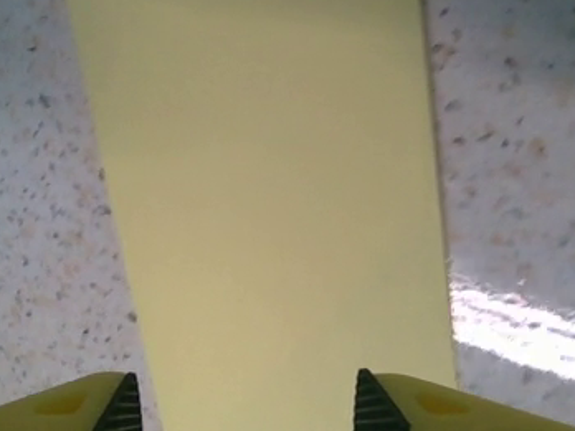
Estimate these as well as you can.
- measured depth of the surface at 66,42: 183 mm
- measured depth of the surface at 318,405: 192 mm
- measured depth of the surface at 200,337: 201 mm
